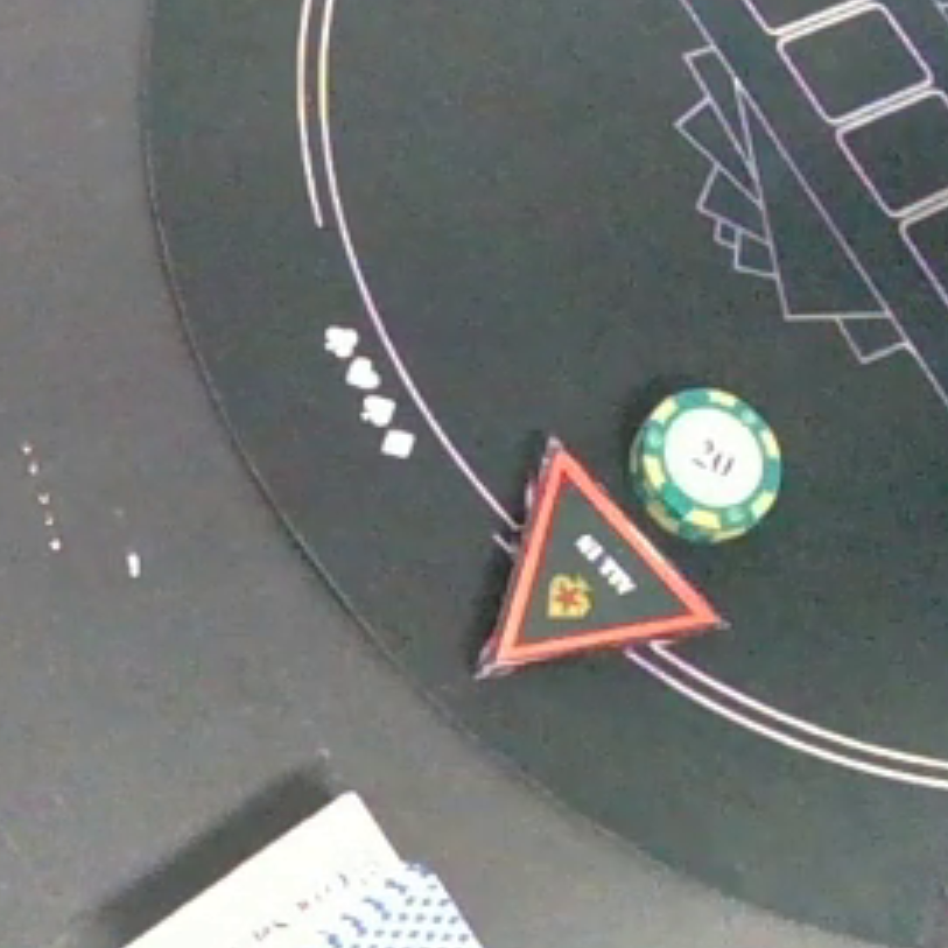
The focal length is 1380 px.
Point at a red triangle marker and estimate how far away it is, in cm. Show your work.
Pixel: (596, 585)
Edges: (481, 677), (637, 532)
Size in pixels = √((637 - 481)² + (677 - 532)²) = 213 px
True size ≈ 5.8 cm
Depth = focal length · true size / size in pixels = 1380 · 5.8 / 213 = 37.6 cm
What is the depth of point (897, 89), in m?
0.44
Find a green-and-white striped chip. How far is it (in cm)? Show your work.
Pixel: (704, 456)
Edges: (631, 465), (781, 465)
Size in pixels = 781 - 631 = 150 px
True size ≈ 4.3 cm
Depth = focal length · true size / size in pixels = 1380 · 4.3 / 150 = 39.6 cm
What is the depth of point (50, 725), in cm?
33.7
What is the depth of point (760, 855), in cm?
35.4
